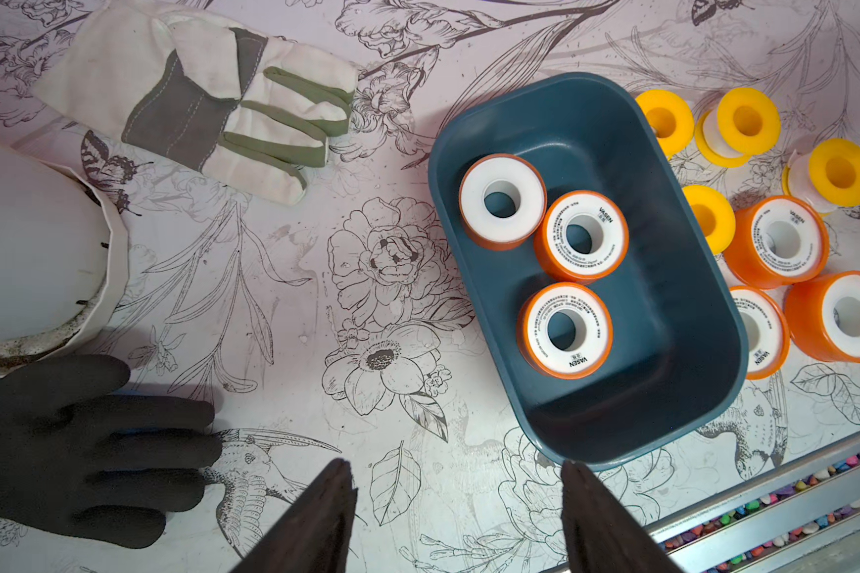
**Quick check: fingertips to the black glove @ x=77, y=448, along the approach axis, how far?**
0.100 metres ahead.

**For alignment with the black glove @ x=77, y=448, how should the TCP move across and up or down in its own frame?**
To line the gripper up with the black glove @ x=77, y=448 in its own frame, it should move 0.269 metres to the left and 0.110 metres down.

